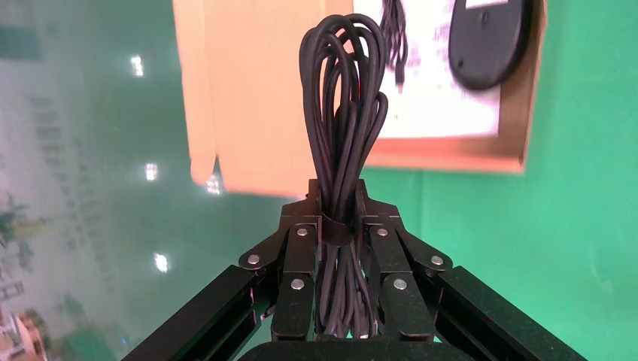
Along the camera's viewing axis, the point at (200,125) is 44.4 cm out.
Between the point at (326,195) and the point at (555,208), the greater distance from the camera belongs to the point at (555,208).
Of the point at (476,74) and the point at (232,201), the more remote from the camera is the point at (232,201).
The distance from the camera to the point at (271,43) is 36.1 cm.
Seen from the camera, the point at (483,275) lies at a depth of 33.0 cm.
